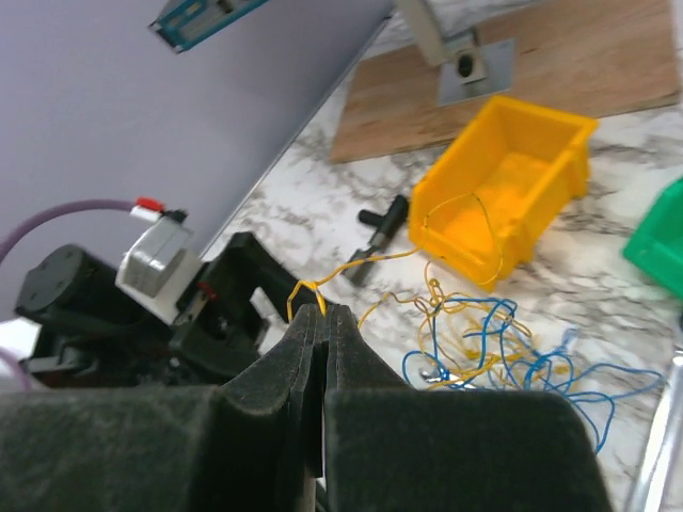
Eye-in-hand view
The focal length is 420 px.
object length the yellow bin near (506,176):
18.3 centimeters
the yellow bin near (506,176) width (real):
13.0 centimeters
